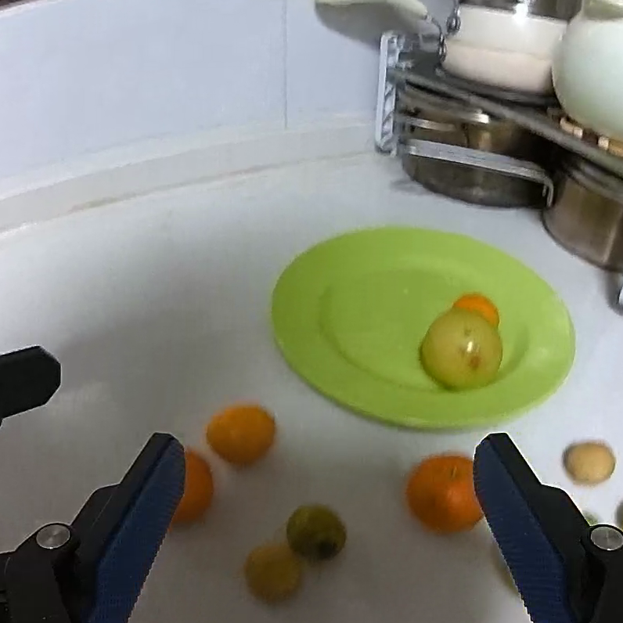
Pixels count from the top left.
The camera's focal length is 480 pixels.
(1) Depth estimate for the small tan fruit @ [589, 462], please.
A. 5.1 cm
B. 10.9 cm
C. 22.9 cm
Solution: C
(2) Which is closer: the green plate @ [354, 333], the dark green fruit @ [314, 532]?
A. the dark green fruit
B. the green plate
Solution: A
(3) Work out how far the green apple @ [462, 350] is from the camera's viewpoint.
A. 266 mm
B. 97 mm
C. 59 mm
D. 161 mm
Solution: A
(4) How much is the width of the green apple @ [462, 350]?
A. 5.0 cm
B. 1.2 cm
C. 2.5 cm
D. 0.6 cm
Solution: A
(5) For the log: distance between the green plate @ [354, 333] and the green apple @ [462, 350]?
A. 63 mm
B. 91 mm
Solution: B
